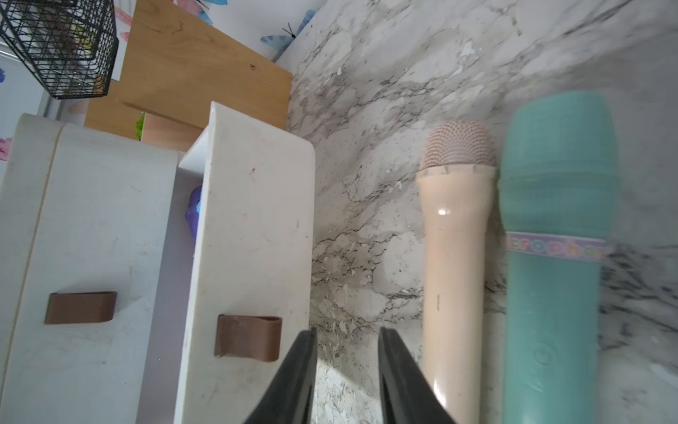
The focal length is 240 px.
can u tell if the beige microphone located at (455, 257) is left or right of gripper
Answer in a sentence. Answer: With the gripper as reference, the beige microphone located at (455, 257) sits to the right.
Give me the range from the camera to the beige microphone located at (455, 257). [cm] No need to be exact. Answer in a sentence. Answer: Seen from the camera, the beige microphone located at (455, 257) lies at a depth of 14 cm.
